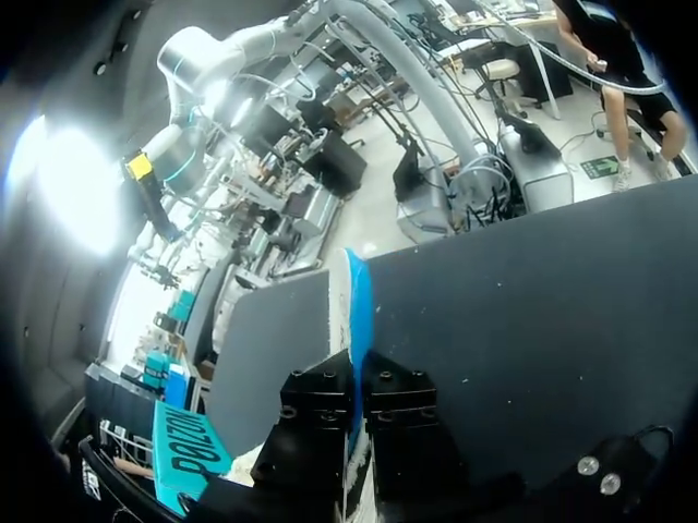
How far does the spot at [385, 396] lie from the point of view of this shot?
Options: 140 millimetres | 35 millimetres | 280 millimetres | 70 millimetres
70 millimetres
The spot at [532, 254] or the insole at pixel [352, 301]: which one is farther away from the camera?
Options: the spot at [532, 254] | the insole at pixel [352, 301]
the spot at [532, 254]
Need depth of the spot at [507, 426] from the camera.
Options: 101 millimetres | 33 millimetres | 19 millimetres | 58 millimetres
101 millimetres
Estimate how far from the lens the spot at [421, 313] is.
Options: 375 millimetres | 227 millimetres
227 millimetres
